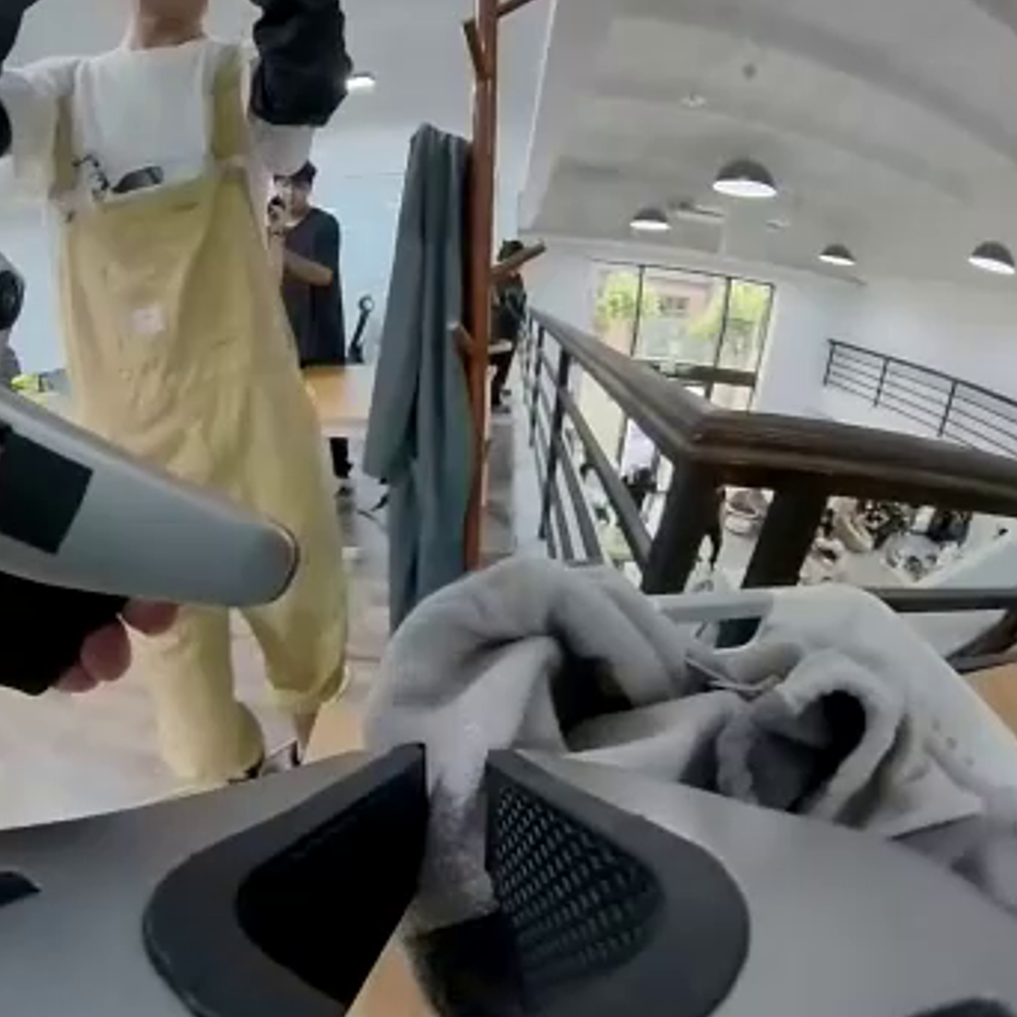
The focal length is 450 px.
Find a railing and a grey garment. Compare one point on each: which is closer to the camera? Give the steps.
Railing: pixel (804, 462), depth ≈ 41.2 cm
Grey garment: pixel (423, 408), depth ≈ 63.6 cm
Comparison: 41.2 < 63.6
Answer: railing
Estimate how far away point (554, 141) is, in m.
2.285
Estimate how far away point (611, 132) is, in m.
3.182
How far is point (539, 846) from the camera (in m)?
0.078
